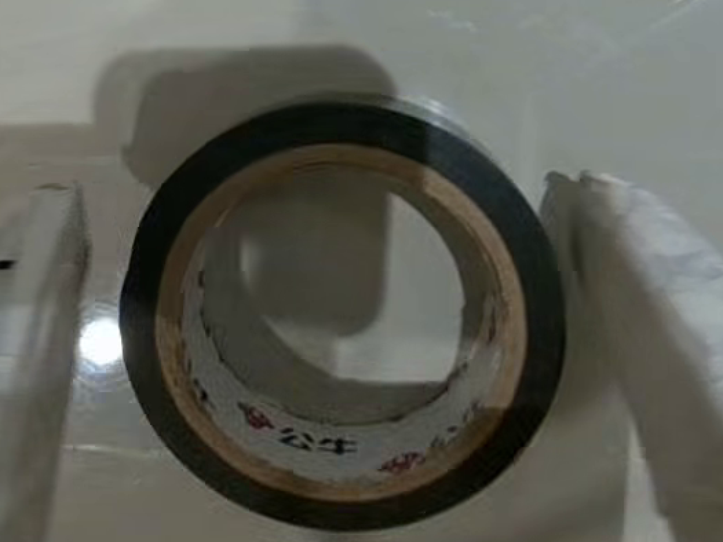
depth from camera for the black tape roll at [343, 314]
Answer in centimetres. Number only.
17.3
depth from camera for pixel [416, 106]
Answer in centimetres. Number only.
15.7
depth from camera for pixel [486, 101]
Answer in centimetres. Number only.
15.9
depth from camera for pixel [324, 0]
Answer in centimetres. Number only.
15.4
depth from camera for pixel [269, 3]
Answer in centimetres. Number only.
15.5
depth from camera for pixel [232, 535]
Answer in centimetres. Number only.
18.5
